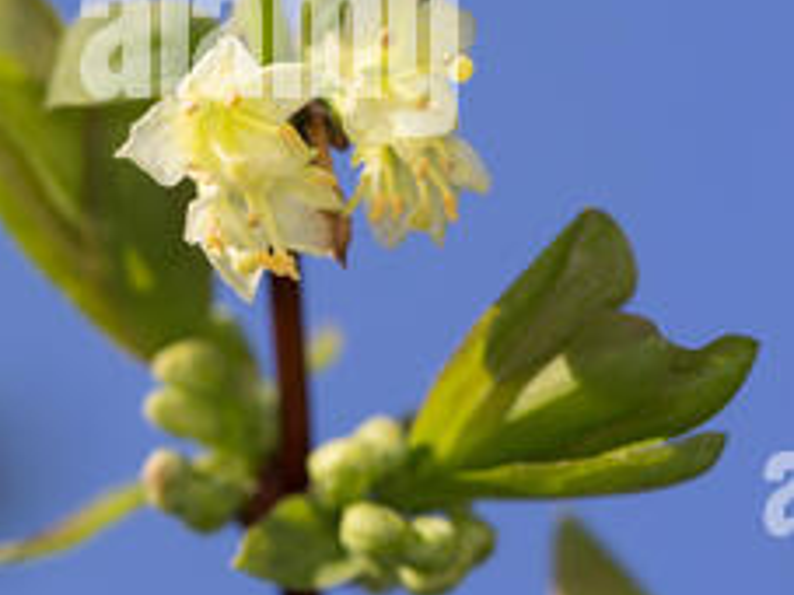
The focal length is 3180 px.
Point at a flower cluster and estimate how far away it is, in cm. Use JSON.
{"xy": [281, 169], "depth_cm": 15.4}
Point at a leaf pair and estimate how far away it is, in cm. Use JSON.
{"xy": [68, 180], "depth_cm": 18.2}
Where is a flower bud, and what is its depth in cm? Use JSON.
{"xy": [194, 491], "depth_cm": 17.0}
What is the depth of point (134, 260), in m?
0.18
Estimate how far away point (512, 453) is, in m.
0.17
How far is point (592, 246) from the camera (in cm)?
16.1
